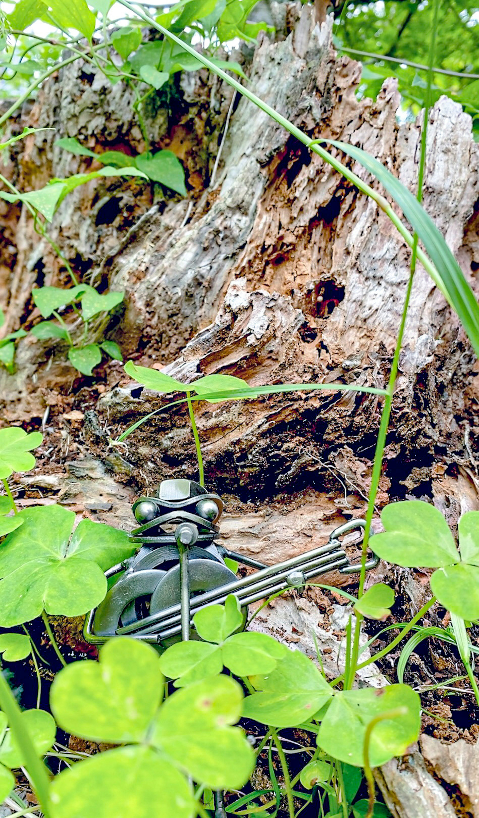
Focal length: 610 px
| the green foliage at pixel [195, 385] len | 4.8 cm |
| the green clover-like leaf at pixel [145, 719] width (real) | 4.0 cm |
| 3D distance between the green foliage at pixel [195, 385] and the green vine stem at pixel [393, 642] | 10.5 cm |
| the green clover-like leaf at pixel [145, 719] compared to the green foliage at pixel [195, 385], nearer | The green clover-like leaf |
